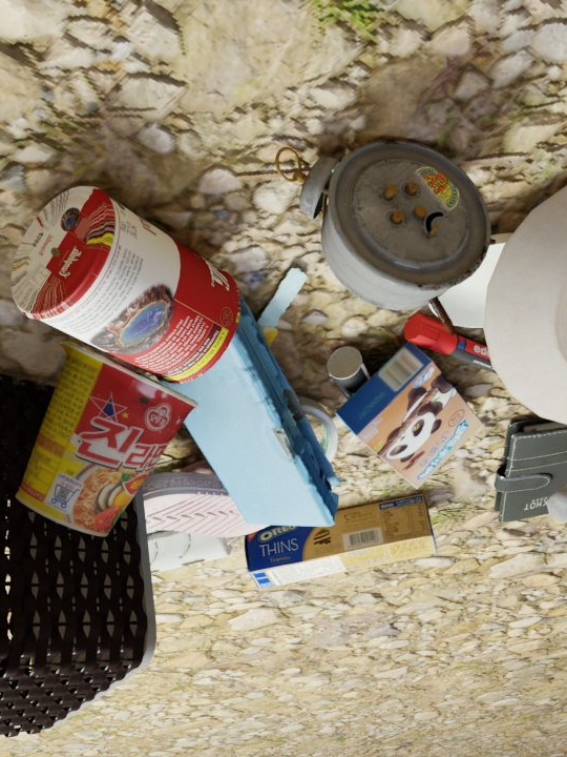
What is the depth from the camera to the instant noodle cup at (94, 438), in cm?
66.7
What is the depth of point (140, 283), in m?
0.57
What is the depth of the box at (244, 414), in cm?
77.1
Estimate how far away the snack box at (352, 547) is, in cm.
107.1
